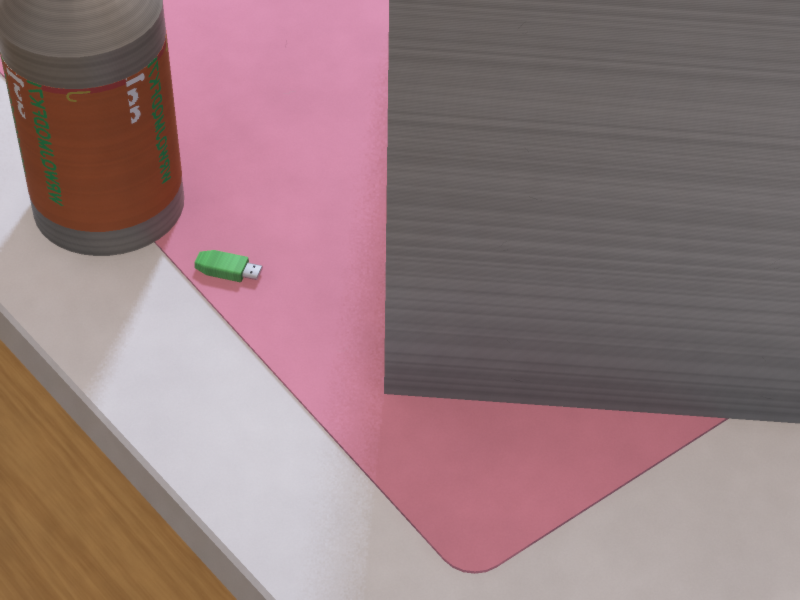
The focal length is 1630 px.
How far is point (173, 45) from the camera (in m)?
0.828
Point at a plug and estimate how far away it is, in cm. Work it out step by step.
Pixel: (226, 266)
Edges: (196, 259), (260, 272)
Size in the image = √((260 - 196)² + (272 - 259)²) = 65 px
True size ≈ 2.9 cm
Depth = focal length · true size / size in the image = 1630 · 2.9 / 65 = 72.7 cm
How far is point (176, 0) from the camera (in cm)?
85.4
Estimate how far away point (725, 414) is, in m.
0.664
